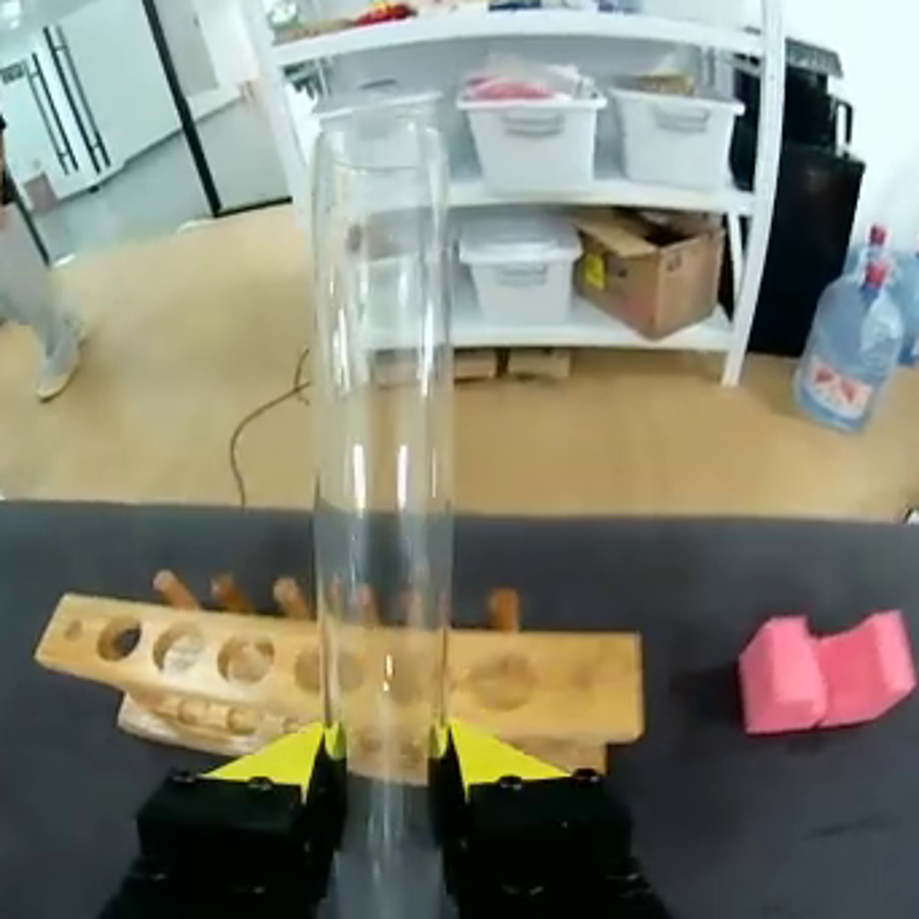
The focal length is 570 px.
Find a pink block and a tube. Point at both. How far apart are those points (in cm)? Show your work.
Pink block: at (780, 662), depth ≈ 20.5 cm
Tube: at (380, 170), depth ≈ 8.0 cm
Offset across the image ≈ 20.7 cm
Depth offset = 20.5 - 8.0 = 12.5 cm
Total distance = sqrt(offset across the image^2 + depth offset^2) = sqrt(20.7^2 + 12.5^2) = 24.2 cm
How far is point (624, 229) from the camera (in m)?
1.222
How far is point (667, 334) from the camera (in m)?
1.355
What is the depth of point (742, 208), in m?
1.025
